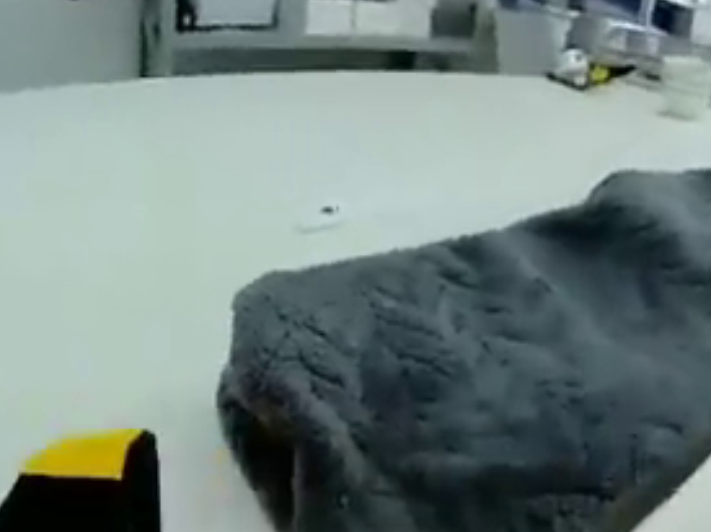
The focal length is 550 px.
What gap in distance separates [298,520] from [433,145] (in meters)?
0.504

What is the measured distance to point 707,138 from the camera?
834mm

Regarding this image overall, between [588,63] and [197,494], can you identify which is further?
[588,63]

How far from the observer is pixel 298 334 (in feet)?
0.622

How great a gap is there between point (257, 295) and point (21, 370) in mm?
134

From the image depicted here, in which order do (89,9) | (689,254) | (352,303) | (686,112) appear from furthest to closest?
(89,9) > (686,112) > (689,254) > (352,303)

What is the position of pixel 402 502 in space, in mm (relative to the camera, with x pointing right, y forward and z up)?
(12, 161, -74)

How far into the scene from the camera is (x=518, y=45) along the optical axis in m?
2.380

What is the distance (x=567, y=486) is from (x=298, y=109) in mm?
632

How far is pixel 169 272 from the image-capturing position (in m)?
0.317

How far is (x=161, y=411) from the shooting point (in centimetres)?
21.6

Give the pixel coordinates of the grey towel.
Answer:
(500, 383)

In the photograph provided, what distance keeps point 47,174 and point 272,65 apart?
2.402 metres

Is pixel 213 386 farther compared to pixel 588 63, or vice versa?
pixel 588 63

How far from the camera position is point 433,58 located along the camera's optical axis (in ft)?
9.511

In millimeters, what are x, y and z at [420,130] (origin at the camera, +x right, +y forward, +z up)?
(76, 650, 164)

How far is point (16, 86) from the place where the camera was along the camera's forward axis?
79.62 inches

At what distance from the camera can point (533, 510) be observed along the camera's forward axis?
0.512 feet
